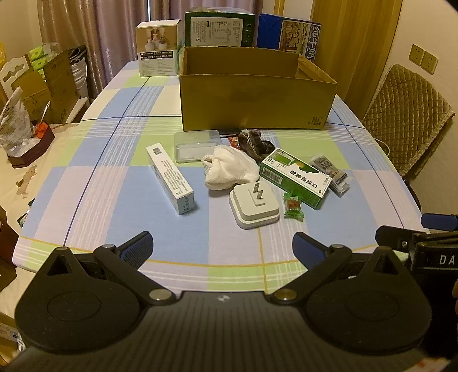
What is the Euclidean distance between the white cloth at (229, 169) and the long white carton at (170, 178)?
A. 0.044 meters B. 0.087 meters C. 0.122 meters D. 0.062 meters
B.
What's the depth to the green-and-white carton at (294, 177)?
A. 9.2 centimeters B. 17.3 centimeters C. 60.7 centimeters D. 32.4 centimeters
D.
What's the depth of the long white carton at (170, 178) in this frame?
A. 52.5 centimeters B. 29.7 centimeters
B.
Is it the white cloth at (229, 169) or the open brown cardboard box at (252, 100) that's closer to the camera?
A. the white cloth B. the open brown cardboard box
A.
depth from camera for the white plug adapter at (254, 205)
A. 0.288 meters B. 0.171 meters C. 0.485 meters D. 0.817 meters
A.
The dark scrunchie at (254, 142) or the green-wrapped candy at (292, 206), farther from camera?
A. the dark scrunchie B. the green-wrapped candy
A.
